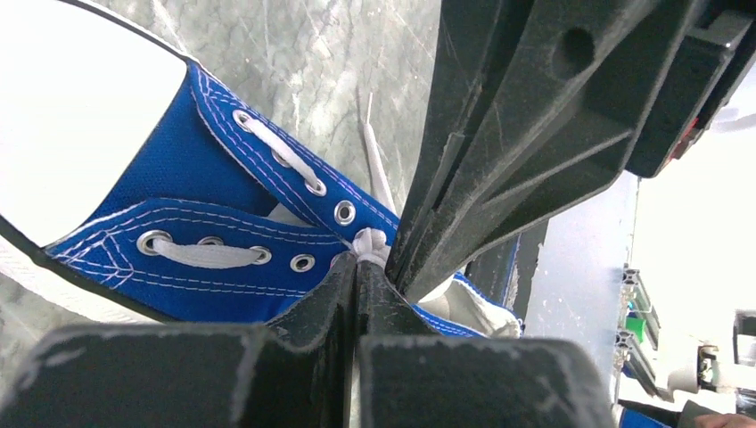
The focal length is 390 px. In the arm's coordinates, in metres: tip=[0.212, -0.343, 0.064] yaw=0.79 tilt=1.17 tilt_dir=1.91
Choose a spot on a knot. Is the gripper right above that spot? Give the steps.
Knot: pixel (371, 249)
Where the gripper would land: (361, 261)
Error right in the picture: about 0.004 m
Error up in the picture: about 0.005 m
Picture right, in the arm's axes = (cos(yaw), sin(yaw)) = (cos(0.79), sin(0.79)) = (0.704, 0.710)
Picture up, in the arm's axes = (-sin(yaw), cos(yaw)) = (-0.710, 0.704)
Move = error right * picture right + error up * picture up = 0.004 * (0.704, 0.710) + 0.005 * (-0.710, 0.704) = (-0.001, 0.006) m
New position = tip + move = (0.212, -0.343) + (-0.001, 0.006) = (0.211, -0.337) m
Length of the move = sqrt((-0.001)^2 + 0.006^2) = 0.006 m
Lined up (within 0.02 m)? 0.006 < 0.02, so yes
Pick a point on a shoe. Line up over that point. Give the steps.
Shoe: pixel (179, 218)
Where the gripper would land: (361, 261)
Error right in the picture: about -0.061 m
Error up in the picture: about 0.014 m
Picture right, in the arm's axes = (cos(yaw), sin(yaw)) = (cos(0.79), sin(0.79)) = (0.704, 0.710)
Picture up, in the arm's axes = (-sin(yaw), cos(yaw)) = (-0.710, 0.704)
Move = error right * picture right + error up * picture up = -0.061 * (0.704, 0.710) + 0.014 * (-0.710, 0.704) = (-0.053, -0.033) m
New position = tip + move = (0.212, -0.343) + (-0.053, -0.033) = (0.159, -0.376) m
Length of the move = sqrt((-0.053)^2 + (-0.033)^2) = 0.062 m
Already lined up (within 0.02 m)? 0.062 >= 0.02, so no
